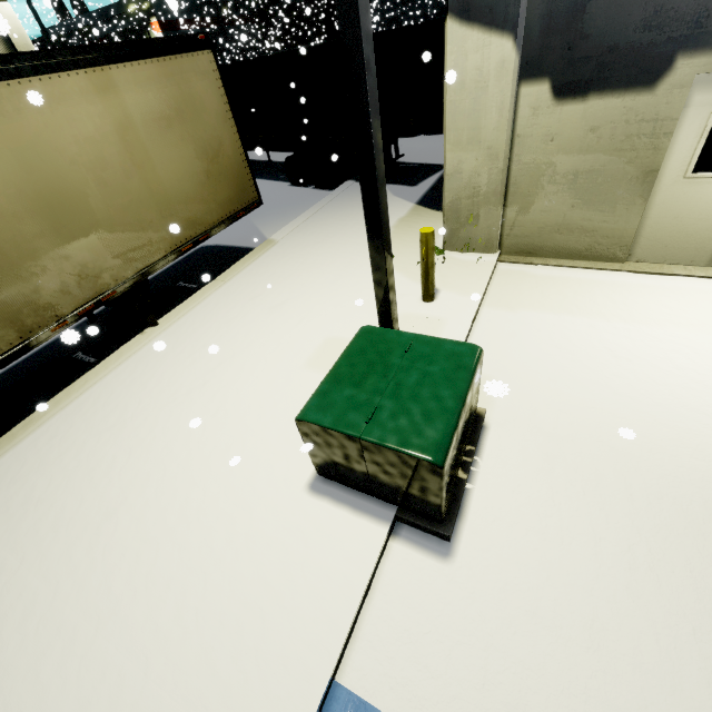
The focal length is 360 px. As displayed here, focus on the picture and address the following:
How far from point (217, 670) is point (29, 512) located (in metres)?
2.92

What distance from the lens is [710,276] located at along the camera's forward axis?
5.33 metres

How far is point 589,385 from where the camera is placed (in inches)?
166

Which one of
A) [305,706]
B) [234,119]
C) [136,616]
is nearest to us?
[305,706]

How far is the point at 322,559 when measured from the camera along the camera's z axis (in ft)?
10.2

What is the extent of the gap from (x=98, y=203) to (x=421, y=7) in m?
62.6

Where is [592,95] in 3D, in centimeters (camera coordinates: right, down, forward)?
(317, -350, 478)

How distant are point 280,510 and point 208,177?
6030 mm

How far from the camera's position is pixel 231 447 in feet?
13.6

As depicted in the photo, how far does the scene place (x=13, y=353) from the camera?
4.53 meters

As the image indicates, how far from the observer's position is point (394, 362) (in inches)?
133

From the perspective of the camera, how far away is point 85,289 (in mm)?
5121

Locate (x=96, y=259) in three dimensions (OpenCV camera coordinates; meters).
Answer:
(-3.78, -1.40, 5.18)

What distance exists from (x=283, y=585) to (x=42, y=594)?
2250 millimetres

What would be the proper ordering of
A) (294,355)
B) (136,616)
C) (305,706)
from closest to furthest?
(305,706) → (136,616) → (294,355)

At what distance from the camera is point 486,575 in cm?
294

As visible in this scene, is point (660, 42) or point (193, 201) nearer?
point (660, 42)

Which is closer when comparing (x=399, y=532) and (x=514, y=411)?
(x=399, y=532)

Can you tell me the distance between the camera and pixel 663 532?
2.99m

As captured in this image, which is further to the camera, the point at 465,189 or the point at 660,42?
the point at 465,189

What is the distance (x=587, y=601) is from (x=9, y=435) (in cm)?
687

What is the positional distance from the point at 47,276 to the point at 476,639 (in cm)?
624

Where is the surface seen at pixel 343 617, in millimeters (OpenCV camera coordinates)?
(-99, 2031, 2760)
